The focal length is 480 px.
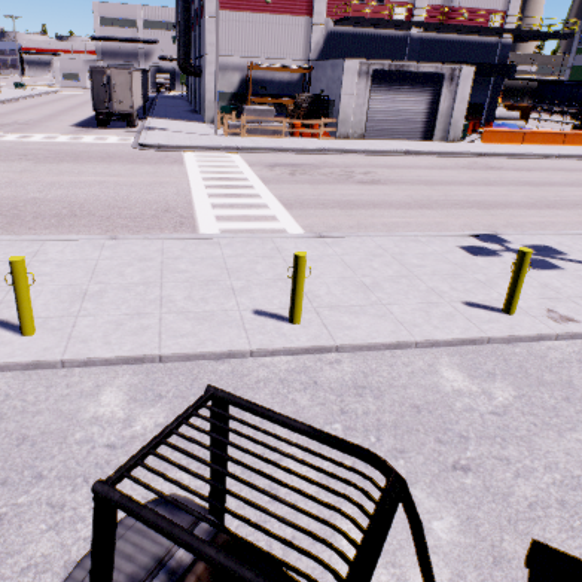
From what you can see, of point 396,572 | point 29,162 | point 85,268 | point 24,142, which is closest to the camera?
point 396,572

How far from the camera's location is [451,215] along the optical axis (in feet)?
52.4

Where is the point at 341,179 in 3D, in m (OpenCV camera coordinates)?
(2.10, -4.82, 20.39)

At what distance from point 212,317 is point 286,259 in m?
3.12

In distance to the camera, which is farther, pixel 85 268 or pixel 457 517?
pixel 85 268

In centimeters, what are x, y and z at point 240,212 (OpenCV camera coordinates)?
(-161, -247, 1460)

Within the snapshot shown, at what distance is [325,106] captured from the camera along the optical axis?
3222 centimetres

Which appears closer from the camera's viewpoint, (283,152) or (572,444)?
(572,444)

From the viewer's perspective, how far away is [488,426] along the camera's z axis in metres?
6.08

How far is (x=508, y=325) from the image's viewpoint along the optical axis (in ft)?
27.3

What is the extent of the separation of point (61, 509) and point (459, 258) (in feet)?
31.3

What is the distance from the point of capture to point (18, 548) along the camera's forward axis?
4003 mm

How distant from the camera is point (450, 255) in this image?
11.4 meters

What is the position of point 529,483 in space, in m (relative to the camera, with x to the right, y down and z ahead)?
(2.48, 2.00, 5.30)

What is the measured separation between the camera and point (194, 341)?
6.99 meters

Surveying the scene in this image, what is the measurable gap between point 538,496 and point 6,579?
4976 millimetres

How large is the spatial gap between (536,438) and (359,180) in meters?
15.7

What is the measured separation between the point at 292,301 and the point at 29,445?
4097 millimetres

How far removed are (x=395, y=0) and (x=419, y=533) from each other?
4176 cm

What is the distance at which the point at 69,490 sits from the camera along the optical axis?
459cm

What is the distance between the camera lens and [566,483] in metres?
5.35

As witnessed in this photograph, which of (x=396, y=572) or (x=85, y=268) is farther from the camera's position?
(x=85, y=268)

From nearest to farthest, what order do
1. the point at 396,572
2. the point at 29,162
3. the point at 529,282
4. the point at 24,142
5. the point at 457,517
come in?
the point at 396,572, the point at 457,517, the point at 529,282, the point at 29,162, the point at 24,142
